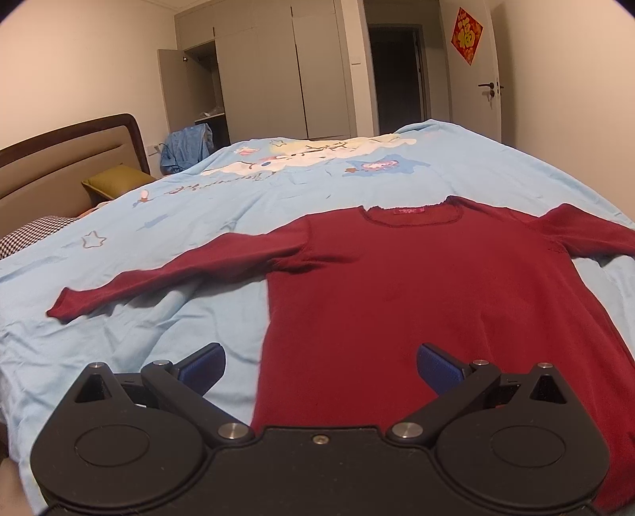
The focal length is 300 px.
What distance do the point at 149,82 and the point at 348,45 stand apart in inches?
75.94

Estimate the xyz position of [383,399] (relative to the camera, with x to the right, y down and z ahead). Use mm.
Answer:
(43, 89, 197)

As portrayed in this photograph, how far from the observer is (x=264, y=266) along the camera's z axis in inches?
14.83

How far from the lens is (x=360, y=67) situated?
2334mm

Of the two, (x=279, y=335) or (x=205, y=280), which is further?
(x=205, y=280)

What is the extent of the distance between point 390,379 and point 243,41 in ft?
10.74

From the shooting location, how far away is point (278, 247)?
1.334 ft

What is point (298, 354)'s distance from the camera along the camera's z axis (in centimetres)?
23.7

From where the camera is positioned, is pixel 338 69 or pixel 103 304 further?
pixel 338 69

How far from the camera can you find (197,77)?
2.66 meters

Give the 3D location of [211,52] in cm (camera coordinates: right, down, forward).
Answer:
(-130.2, -256.3, 253.5)

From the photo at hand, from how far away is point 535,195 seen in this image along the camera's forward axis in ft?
1.72

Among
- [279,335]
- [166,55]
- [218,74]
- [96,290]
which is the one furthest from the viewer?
[218,74]

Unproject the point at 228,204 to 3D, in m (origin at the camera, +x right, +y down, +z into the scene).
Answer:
(-0.230, -0.170, 0.678)

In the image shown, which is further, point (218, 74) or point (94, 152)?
point (218, 74)

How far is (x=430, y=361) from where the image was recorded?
122 mm

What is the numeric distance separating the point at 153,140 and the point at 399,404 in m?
2.94

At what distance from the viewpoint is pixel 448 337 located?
24.0 cm

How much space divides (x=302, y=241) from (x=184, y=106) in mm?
3135

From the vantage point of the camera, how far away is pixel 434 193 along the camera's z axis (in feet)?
1.93

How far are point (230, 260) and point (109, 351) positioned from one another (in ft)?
0.63

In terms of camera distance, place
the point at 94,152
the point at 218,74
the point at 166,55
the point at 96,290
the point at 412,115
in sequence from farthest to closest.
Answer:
the point at 412,115 → the point at 218,74 → the point at 166,55 → the point at 94,152 → the point at 96,290

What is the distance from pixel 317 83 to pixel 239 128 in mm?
925
